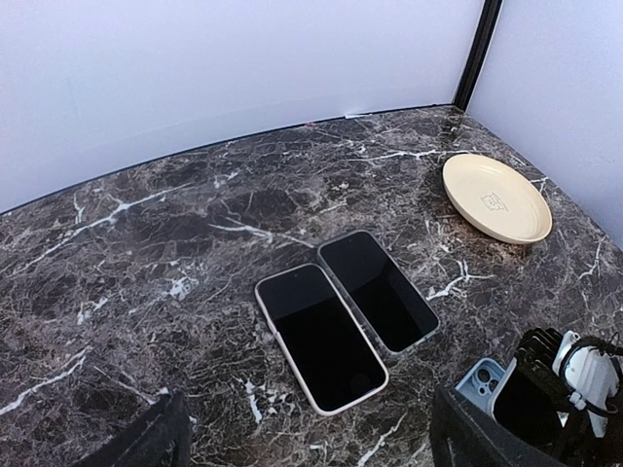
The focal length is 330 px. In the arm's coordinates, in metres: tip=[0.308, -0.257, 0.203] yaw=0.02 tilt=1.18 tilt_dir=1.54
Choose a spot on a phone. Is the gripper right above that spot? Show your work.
Phone: at (334, 360)
Spot straight below the gripper: (286, 461)
Gap right in the image ≈ 0.042 m
Gap up in the image ≈ 0.090 m
Image right, in the arm's axes = (cos(yaw), sin(yaw)) = (cos(0.02), sin(0.02)) = (1.000, 0.020)
Image up, in the arm's axes = (-sin(yaw), cos(yaw)) = (-0.020, 1.000)
Move = gap right * image right + gap up * image up = 0.042 * (1.000, 0.020) + 0.090 * (-0.020, 1.000) = (0.040, 0.091) m
Goal = tip + move = (0.308, -0.257) + (0.040, 0.091) = (0.348, -0.166) m
Length of the move = sqrt(0.040^2 + 0.091^2) = 0.099 m
Lined up (within 0.02 m)? 0.099 >= 0.02, so no
